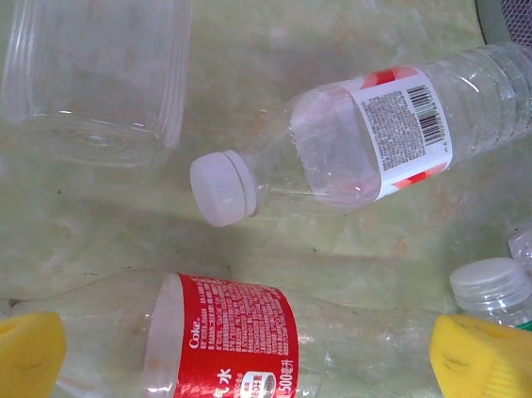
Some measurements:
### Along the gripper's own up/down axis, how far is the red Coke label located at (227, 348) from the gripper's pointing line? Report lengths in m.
0.037 meters down

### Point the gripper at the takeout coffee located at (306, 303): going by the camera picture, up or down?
I'd need a view that shows the takeout coffee, and this one doesn't.

